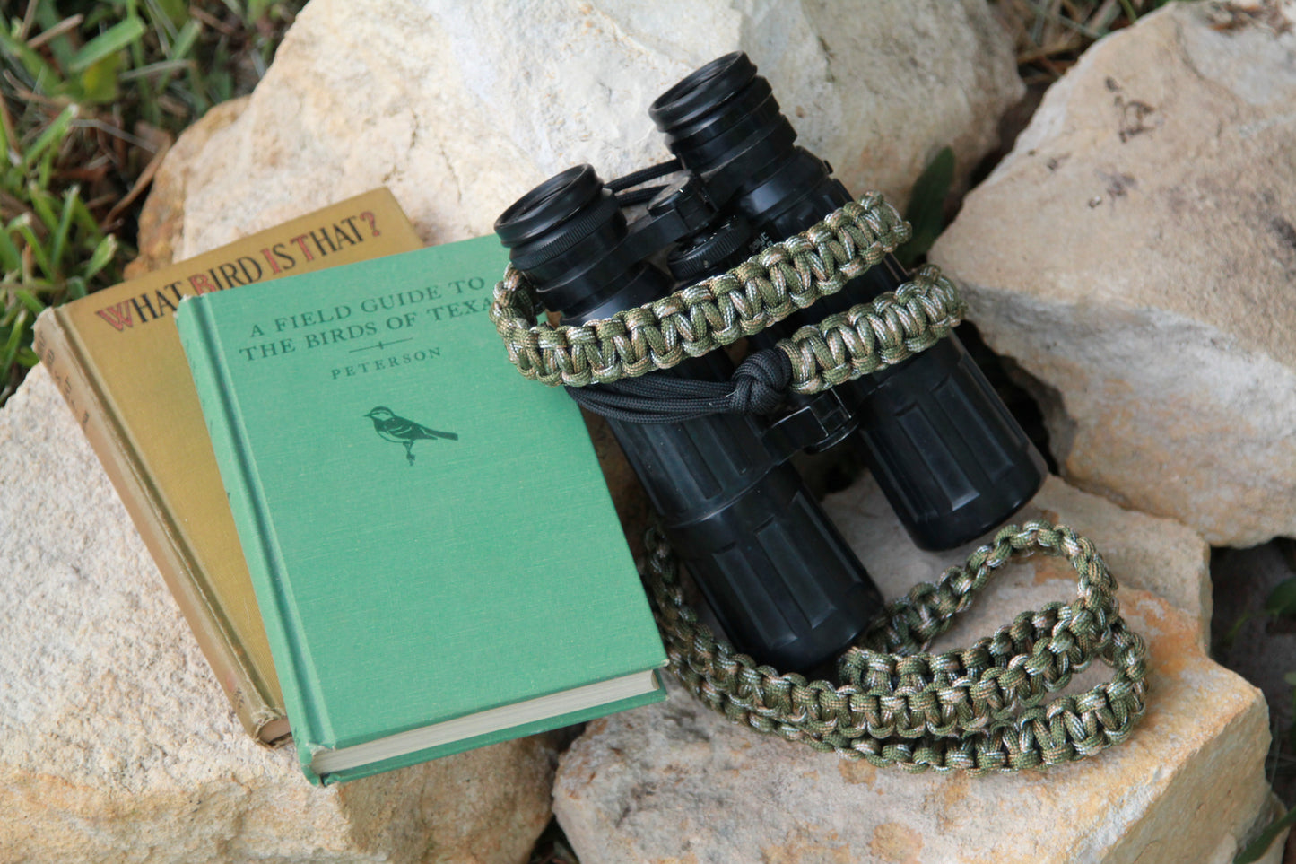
For the log: distance between the strap loop located at (926, 685) and the binoculars located at (749, 453)? Measure in m. Tell me briefly.
Answer:
About 0.095 metres.
Is the distance from the camera to the surface at (107, 128) smaller than the distance from the camera to the green hardcover book located at (413, 514)? Reply YES or NO.
Answer:
NO
How far is the green hardcover book located at (413, 514) located from the book cover located at (172, 431)? Measure in m. Tell me briefly.
Answer:
Roughly 0.102 metres.
